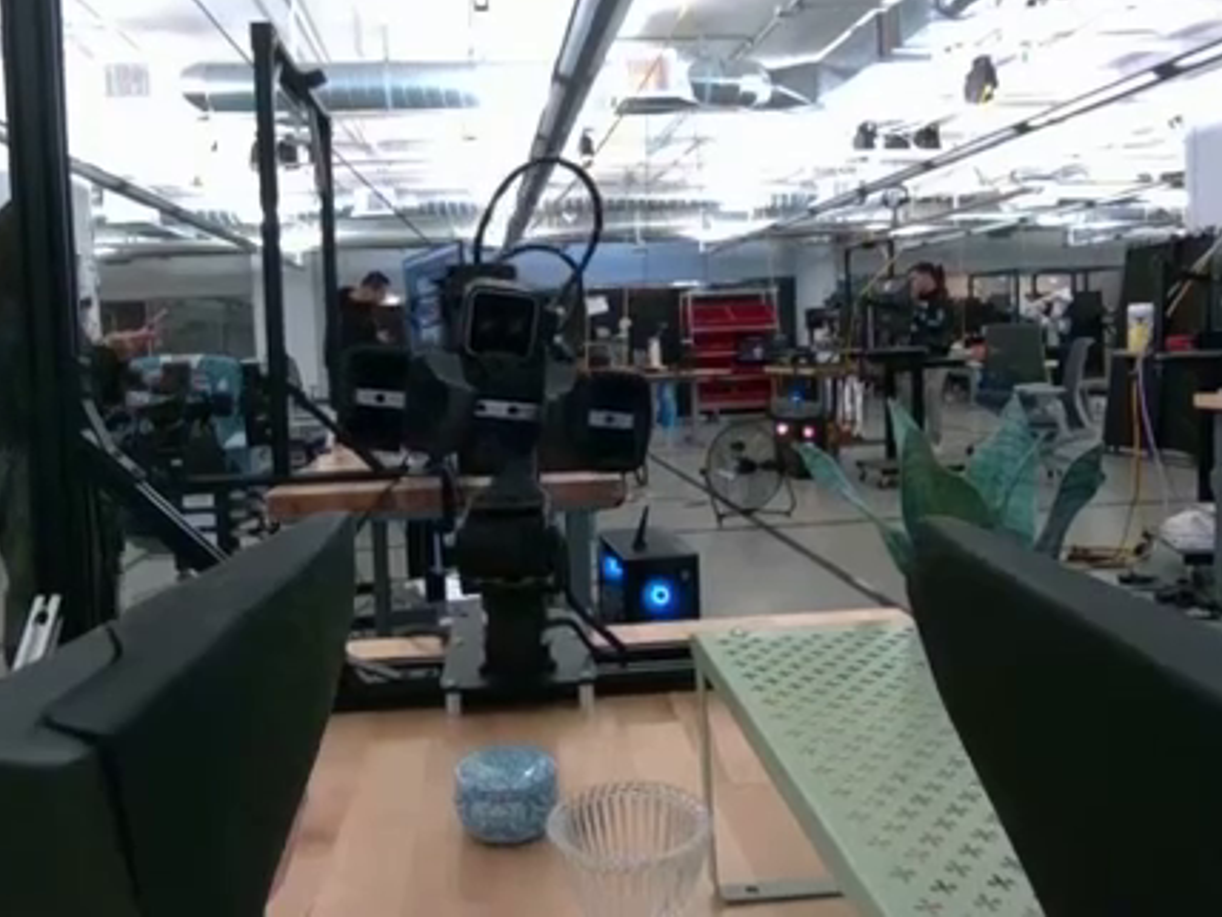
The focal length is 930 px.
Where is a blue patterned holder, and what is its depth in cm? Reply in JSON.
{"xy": [506, 792], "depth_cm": 53.0}
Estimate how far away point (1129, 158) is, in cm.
537.7
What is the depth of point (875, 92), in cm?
546.3
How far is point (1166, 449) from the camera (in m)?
3.80
